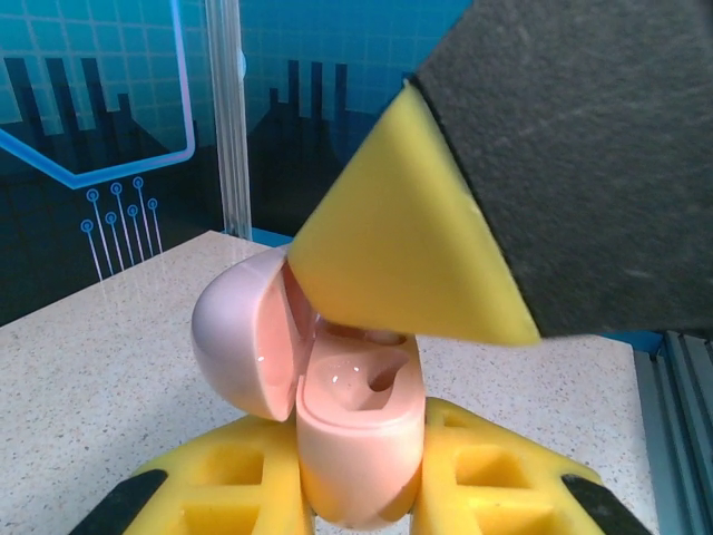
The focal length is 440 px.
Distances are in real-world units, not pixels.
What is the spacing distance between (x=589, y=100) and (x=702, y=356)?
2.134 feet

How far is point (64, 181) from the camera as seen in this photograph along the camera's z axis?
554mm

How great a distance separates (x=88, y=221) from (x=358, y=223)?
651 millimetres

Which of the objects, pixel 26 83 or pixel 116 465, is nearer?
pixel 116 465

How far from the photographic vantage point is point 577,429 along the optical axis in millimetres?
422

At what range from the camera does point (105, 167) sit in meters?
0.600

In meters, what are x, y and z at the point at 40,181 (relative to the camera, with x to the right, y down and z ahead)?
(-0.389, -0.106, 0.528)

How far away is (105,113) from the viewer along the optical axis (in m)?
0.580

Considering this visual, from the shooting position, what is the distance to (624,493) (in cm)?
36.2

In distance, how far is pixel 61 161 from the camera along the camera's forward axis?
1.790 feet

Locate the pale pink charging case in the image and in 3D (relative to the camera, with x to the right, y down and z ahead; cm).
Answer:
(357, 446), at (0.0, 2.4, 5.8)

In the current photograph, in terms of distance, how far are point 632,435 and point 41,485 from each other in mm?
526

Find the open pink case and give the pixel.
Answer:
(359, 418)

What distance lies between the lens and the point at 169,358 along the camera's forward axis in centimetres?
48.7

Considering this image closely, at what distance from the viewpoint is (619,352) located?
1.756 ft

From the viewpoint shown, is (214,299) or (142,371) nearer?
(214,299)

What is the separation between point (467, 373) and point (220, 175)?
1.859 feet

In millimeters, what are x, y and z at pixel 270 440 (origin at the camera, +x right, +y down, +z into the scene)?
(-14, 28, 69)
